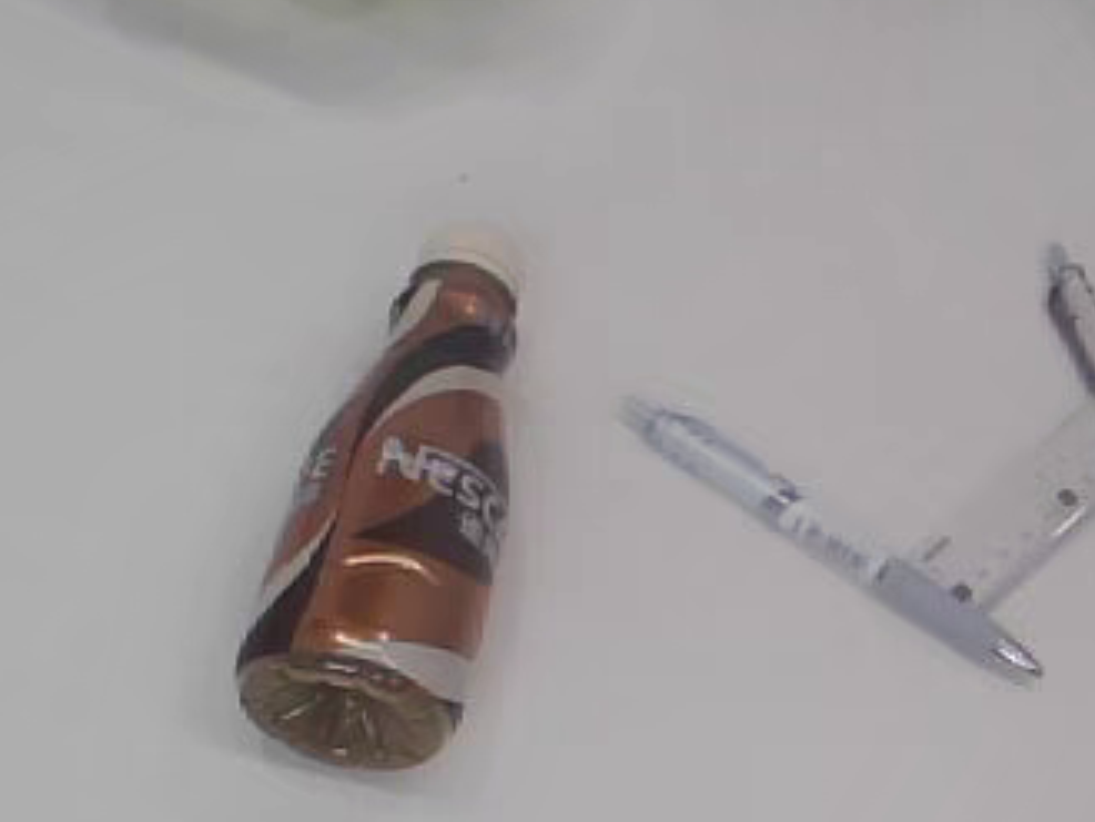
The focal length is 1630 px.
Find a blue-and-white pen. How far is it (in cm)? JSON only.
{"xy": [693, 444], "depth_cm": 49.7}
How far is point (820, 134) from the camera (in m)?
0.58
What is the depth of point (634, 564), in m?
0.48
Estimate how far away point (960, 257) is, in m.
0.56
